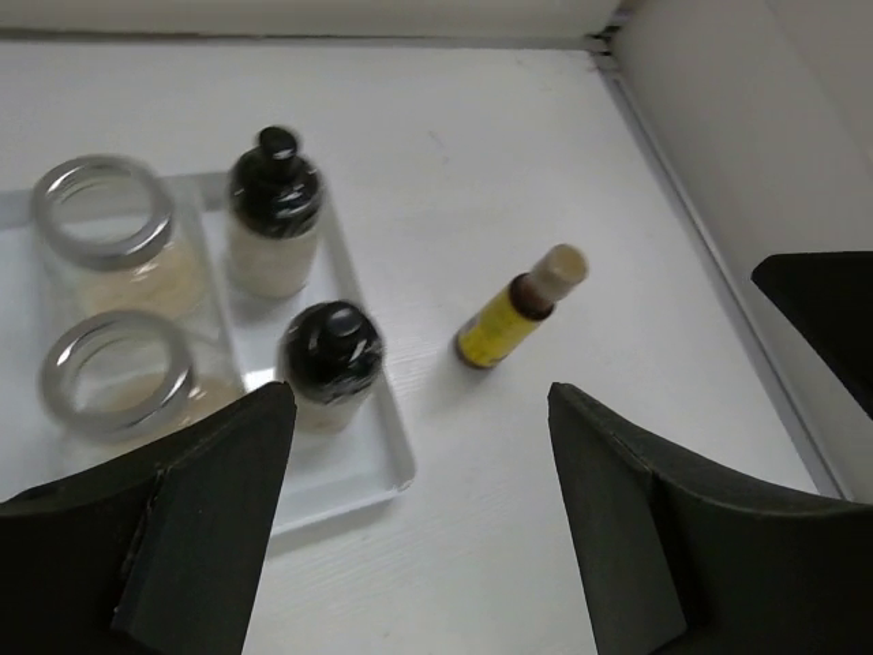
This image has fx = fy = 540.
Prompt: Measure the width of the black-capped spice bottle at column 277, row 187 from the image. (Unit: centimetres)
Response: 5.3 cm.

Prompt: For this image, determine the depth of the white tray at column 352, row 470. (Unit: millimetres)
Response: 388 mm.

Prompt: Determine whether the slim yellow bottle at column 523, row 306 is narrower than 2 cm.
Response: No.

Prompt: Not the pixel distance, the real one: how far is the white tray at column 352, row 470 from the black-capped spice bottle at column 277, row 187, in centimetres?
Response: 20.2 cm.

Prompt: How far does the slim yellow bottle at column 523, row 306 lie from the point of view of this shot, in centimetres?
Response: 36.1 cm.

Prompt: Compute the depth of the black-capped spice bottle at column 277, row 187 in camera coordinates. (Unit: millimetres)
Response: 318 mm.

